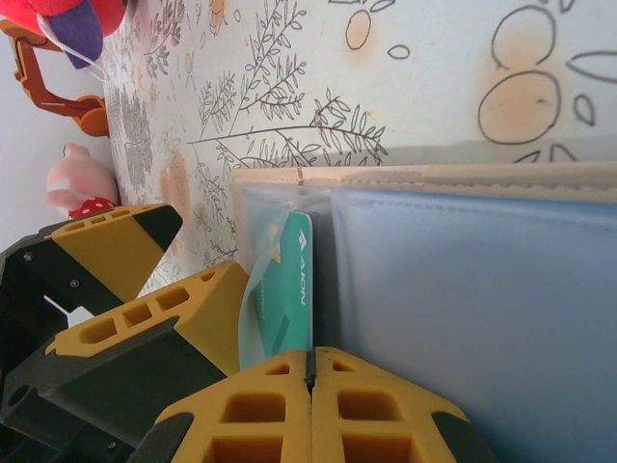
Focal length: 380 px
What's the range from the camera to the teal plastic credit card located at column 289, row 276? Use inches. 4.2 inches, roughly.
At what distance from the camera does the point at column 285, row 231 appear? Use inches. Roughly 4.3 inches.
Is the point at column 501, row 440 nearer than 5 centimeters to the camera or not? no
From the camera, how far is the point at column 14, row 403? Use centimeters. The depth is 10.1 centimeters.
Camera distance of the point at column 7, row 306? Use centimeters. The point at column 7, row 306 sits about 15.2 centimeters away.
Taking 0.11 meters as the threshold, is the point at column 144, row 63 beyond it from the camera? yes
